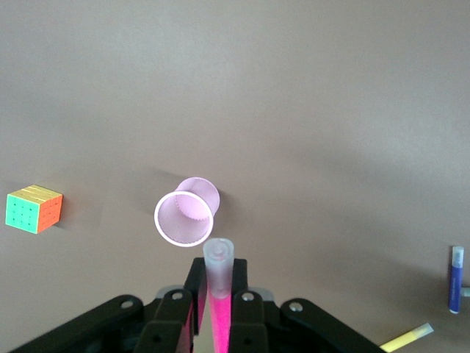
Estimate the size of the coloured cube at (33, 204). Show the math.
Actual size ≈ 8.4 cm
Endpoints: (26, 231), (39, 186)
Size in the image = sqrt((39 - 26)^2 + (231 - 186)^2) = 47 px
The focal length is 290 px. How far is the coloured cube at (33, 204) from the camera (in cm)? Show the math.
Distance = focal length * actual size / size in the image = 290 * 8.4 / 47 = 51.8 cm
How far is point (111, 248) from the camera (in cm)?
56.4
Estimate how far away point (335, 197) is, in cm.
49.7
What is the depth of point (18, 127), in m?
0.52
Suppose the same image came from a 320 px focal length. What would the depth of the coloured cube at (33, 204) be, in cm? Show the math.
Distance = focal length * actual size / size in the image = 320 * 8.4 / 47 = 57.2 cm
